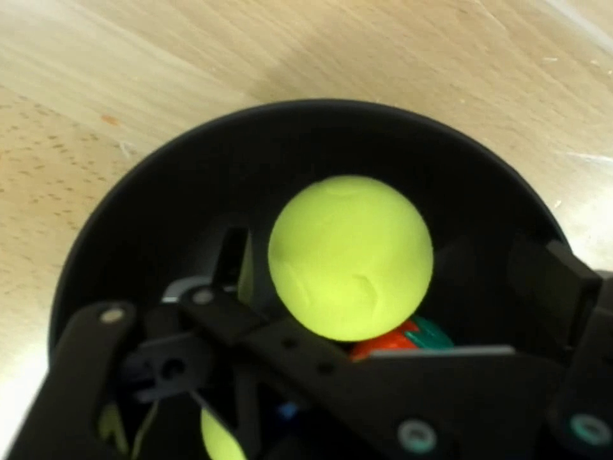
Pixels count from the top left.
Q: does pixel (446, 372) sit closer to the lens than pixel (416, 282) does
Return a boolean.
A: True
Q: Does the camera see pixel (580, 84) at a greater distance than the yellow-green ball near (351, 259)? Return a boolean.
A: True
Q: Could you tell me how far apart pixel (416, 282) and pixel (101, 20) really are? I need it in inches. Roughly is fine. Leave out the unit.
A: 6
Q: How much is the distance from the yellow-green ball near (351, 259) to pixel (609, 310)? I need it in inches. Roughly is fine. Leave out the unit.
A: 3
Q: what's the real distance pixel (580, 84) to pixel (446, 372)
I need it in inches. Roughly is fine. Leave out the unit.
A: 7
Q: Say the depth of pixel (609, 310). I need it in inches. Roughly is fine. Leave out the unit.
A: 4
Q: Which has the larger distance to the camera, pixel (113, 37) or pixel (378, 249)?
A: pixel (113, 37)
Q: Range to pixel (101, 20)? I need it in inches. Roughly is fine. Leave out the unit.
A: 8
